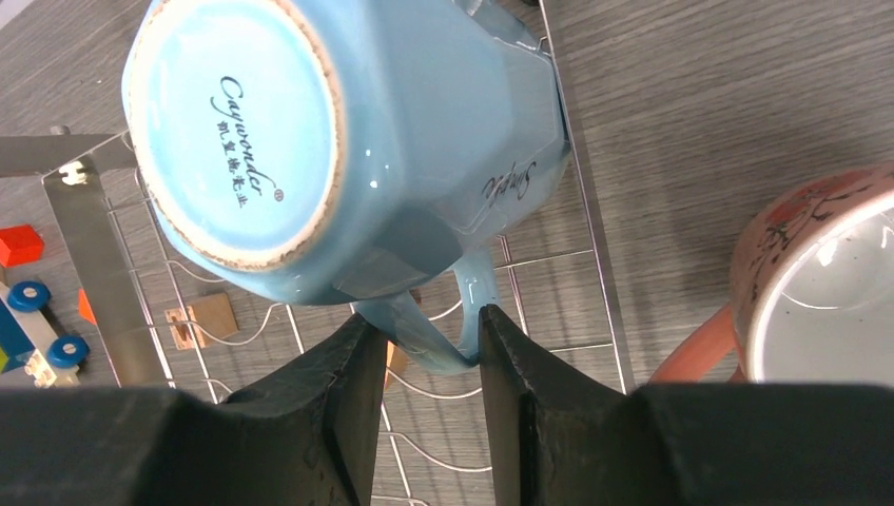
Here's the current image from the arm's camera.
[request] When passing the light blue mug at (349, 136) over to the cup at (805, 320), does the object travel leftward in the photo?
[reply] No
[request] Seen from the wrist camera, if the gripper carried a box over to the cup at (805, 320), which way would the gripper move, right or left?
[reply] Right
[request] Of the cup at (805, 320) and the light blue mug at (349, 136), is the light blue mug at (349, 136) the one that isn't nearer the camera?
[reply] No
